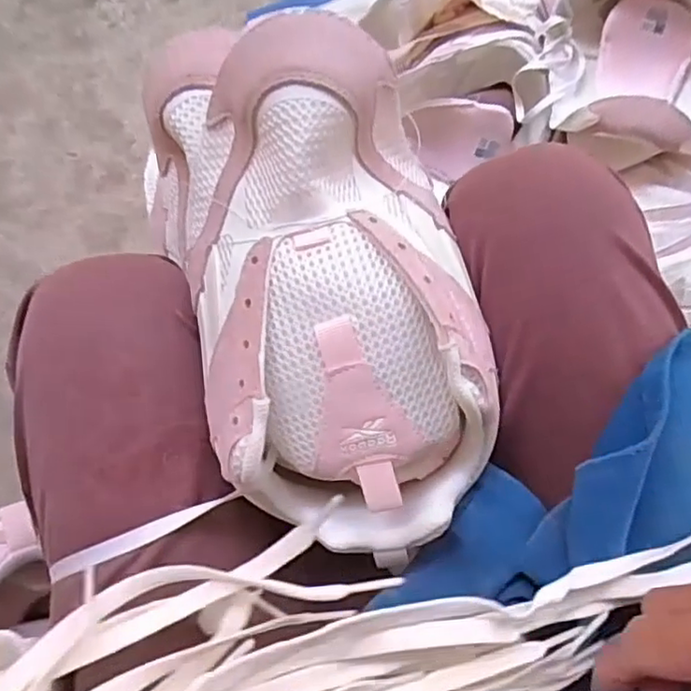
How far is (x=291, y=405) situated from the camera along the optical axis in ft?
0.899

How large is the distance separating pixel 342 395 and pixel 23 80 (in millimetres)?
895

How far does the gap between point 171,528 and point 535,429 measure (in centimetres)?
17.2

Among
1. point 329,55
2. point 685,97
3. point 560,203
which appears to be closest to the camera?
point 329,55

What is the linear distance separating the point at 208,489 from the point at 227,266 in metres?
0.104

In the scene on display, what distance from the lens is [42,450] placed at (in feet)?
1.005

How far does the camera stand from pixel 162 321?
30.9 centimetres

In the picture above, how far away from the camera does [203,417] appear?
0.299 m

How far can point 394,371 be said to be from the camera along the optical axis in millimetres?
266

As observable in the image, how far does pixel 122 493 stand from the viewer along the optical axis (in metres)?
0.290

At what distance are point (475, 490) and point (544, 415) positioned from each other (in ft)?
0.168

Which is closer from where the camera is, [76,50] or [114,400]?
[114,400]

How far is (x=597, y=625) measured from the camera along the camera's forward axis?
249mm

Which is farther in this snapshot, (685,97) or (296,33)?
(685,97)

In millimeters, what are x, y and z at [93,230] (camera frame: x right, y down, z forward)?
(-330, -151, 843)

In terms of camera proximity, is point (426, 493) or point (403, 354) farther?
point (426, 493)

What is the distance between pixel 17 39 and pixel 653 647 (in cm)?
107.6

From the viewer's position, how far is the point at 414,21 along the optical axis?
73.8cm

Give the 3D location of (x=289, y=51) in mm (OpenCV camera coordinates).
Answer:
(-23, -119, 260)

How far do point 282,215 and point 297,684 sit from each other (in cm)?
17.8

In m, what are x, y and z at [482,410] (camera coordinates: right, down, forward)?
(0.057, 0.027, 0.266)

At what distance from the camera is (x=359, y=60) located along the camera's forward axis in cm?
26.7

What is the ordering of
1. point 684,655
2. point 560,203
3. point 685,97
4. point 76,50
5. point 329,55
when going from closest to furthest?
point 684,655 → point 329,55 → point 560,203 → point 685,97 → point 76,50
